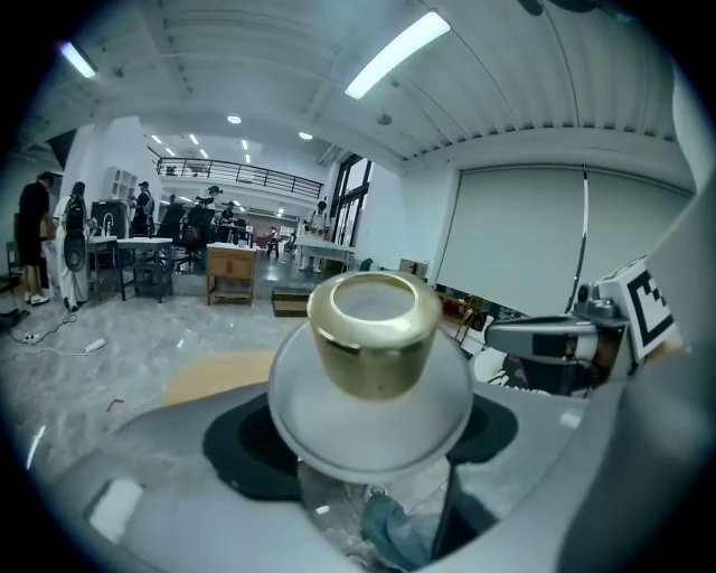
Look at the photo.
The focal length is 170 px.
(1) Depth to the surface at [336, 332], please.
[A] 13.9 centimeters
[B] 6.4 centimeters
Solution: [B]
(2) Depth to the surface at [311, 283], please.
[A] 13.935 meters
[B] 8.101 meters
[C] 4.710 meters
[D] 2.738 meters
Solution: [D]
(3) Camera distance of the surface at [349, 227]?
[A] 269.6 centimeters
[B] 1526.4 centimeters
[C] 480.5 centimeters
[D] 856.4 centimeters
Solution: [C]
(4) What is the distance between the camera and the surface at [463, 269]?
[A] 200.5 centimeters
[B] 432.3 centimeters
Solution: [A]
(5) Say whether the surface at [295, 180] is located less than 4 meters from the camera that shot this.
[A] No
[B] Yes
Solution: [A]
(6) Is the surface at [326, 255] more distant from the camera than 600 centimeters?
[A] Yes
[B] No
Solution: [B]
